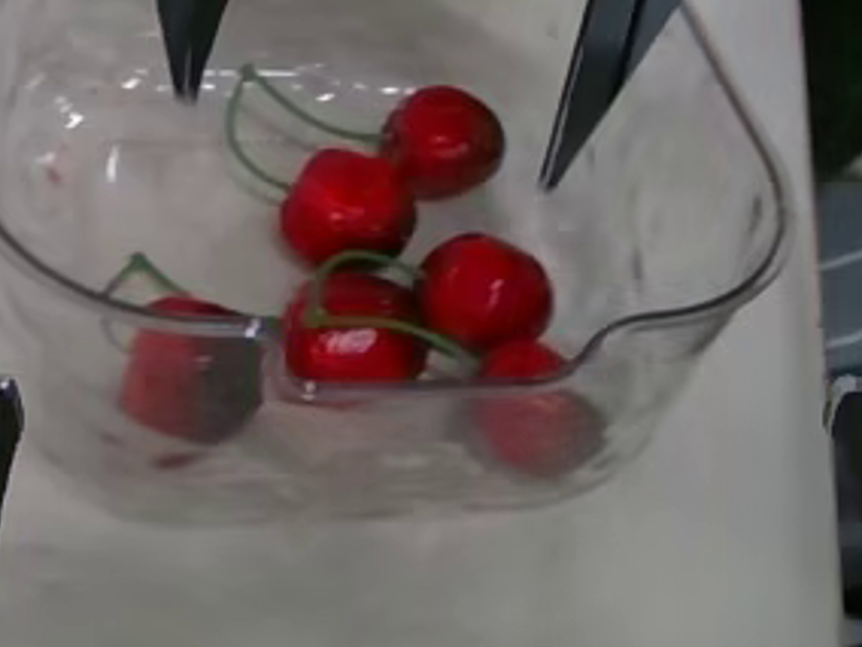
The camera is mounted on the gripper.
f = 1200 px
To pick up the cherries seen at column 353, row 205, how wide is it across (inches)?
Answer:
Somewhere near 1.2 inches.
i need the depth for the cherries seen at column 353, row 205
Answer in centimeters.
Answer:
27.6 centimeters or so.
